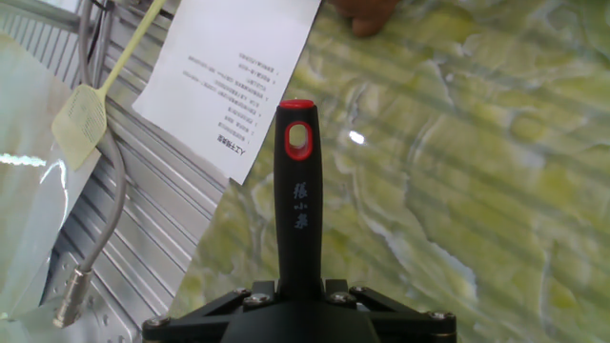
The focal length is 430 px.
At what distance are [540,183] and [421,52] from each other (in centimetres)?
15.6

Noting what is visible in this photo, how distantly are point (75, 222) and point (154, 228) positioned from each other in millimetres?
199

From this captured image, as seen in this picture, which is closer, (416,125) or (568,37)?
(568,37)

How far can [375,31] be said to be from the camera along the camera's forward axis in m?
0.43

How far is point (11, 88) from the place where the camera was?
35.64 inches

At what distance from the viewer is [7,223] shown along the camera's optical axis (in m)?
0.84

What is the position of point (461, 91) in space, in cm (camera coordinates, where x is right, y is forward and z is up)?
(13.6, 38.3, 6.7)

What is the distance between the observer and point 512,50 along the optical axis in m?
0.36

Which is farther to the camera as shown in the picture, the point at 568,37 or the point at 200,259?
the point at 200,259

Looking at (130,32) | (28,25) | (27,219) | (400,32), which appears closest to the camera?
(400,32)

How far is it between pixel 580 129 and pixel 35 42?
3.138ft

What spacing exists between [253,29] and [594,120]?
370mm

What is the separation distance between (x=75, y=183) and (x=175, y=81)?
0.844ft

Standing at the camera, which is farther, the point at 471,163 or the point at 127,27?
the point at 127,27

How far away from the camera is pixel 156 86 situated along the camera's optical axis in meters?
0.62

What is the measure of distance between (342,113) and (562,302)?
25.4 centimetres

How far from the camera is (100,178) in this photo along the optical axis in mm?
678

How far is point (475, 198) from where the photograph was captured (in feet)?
1.21

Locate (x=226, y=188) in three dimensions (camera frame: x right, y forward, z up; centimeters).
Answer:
(-10.0, 52.9, -2.5)

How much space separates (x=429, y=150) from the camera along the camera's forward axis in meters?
0.40

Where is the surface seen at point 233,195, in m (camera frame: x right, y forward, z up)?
(-0.091, 0.522, -0.034)

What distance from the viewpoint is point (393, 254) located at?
0.41 meters

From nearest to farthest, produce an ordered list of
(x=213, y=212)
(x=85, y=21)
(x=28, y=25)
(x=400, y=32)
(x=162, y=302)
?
(x=400, y=32) < (x=213, y=212) < (x=162, y=302) < (x=85, y=21) < (x=28, y=25)
